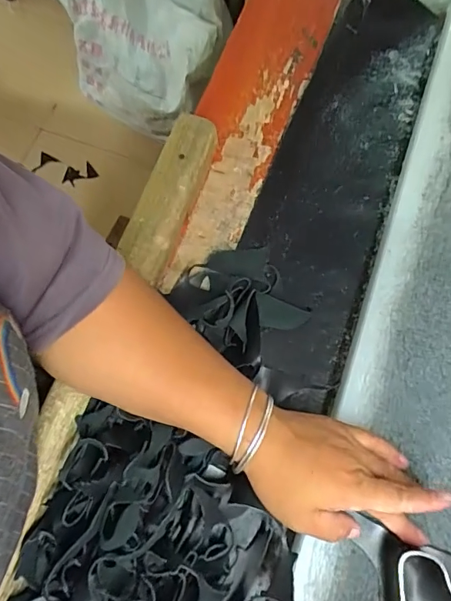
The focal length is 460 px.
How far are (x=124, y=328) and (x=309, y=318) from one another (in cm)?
19.8

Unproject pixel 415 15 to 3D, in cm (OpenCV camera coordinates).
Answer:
(24.0, -36.1, 56.1)

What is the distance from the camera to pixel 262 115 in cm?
51.0

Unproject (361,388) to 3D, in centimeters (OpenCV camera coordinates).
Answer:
(12.0, 7.8, 40.7)

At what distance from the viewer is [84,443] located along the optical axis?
36.9 cm

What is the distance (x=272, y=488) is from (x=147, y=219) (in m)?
0.25

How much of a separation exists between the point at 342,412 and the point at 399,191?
234 millimetres

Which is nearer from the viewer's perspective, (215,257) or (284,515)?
(284,515)

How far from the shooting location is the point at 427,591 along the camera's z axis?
0.35 meters

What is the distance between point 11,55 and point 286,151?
1617mm

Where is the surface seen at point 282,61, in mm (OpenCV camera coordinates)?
(67, -280, 527)

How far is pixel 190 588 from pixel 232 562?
4.0 centimetres

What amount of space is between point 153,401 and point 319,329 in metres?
0.19

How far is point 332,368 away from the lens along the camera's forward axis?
1.483 ft

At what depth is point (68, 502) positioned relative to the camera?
0.36 m

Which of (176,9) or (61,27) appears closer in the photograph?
(176,9)

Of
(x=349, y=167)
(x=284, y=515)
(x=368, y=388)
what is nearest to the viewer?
(x=284, y=515)

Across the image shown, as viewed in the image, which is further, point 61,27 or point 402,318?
point 61,27

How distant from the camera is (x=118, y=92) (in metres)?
1.36

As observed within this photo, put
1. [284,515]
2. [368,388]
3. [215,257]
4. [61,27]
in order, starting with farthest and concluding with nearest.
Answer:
[61,27] → [215,257] → [368,388] → [284,515]

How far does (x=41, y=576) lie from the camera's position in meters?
0.36

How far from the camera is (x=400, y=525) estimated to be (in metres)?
0.36

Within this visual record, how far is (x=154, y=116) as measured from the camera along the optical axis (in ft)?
4.54
